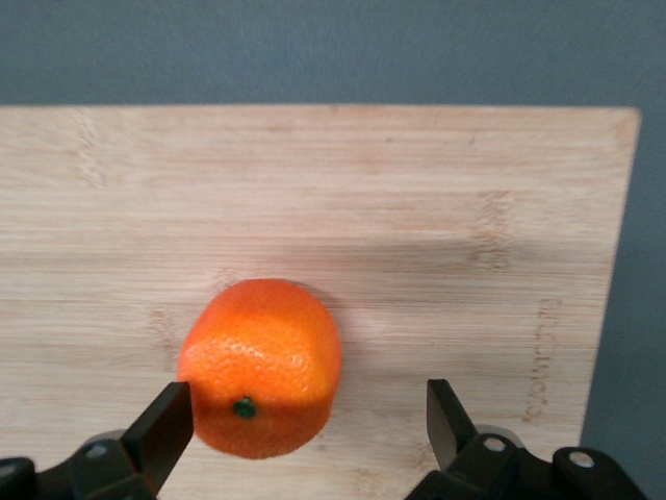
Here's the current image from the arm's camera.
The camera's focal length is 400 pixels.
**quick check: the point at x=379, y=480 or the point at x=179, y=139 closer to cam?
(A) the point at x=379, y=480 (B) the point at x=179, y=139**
B

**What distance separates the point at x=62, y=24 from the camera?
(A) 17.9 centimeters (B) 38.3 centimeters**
A

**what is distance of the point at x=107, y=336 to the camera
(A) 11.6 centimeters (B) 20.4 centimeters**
B

